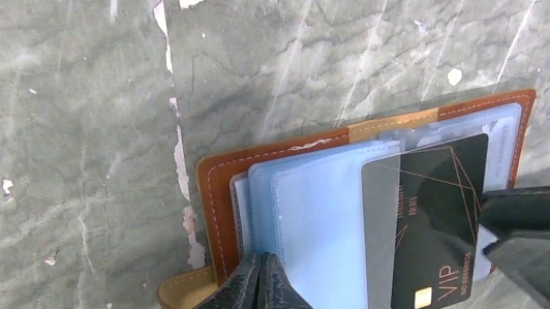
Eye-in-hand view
Which direction and how far sideways to align the fingertips with the dark VIP credit card at (440, 180) in mm? -> right by 65
how far is the pale grey VIP card at (378, 179) off the gripper centerline, left or right in mm? -> right by 36
The pale grey VIP card at (378, 179): how far in front of the fingers, along the direction the hand points in mm? Digits only. -> 26
